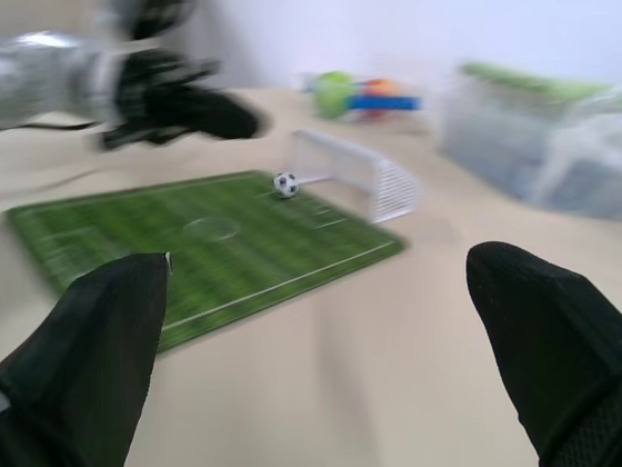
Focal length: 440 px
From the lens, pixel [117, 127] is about 31.8 centimeters away.
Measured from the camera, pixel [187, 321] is 21.6 centimeters away.
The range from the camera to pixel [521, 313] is 7.8 centimeters.
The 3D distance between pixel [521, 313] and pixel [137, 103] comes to 29.9 centimeters.
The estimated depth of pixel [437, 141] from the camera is 63.1 centimeters.
